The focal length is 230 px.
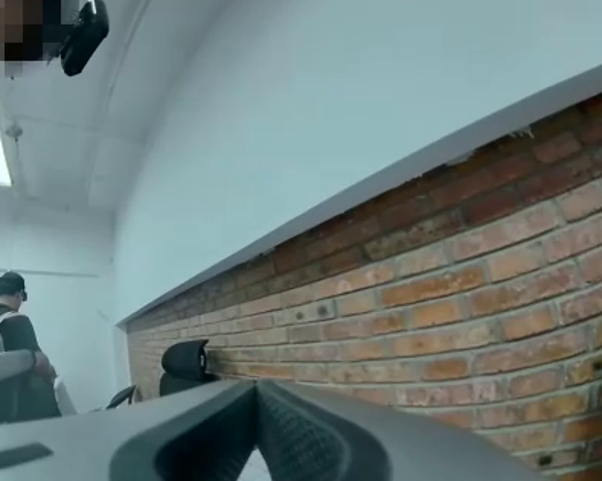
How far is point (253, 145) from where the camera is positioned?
0.710 m

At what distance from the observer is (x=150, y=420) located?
0.159 feet

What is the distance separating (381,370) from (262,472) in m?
0.449

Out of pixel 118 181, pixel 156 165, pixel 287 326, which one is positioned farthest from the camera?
pixel 118 181

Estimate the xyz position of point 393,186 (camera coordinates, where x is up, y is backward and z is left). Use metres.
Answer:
(0.122, -0.511, -0.209)

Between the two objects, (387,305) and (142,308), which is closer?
(387,305)

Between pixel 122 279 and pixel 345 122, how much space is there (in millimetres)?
2518

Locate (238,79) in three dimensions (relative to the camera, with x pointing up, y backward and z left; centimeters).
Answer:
(69.0, -85.3, 23.7)

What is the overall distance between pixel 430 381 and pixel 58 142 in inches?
129.20

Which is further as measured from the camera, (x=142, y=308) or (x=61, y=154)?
(x=61, y=154)

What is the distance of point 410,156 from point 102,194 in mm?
3534

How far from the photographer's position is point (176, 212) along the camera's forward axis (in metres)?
1.080

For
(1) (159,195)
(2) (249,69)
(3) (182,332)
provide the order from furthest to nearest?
1. (1) (159,195)
2. (3) (182,332)
3. (2) (249,69)

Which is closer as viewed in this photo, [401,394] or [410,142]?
[410,142]

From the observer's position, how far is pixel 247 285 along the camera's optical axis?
0.857 metres

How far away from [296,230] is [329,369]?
0.397 meters

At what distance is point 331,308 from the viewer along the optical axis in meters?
0.621

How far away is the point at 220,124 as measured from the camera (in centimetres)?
89.0

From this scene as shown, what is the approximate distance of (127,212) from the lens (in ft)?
6.948

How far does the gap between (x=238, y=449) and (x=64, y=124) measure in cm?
287.8

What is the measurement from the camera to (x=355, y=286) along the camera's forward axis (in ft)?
1.934

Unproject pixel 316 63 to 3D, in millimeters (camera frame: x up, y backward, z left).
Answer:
(502, -579, -61)

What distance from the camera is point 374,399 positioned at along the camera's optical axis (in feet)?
1.612
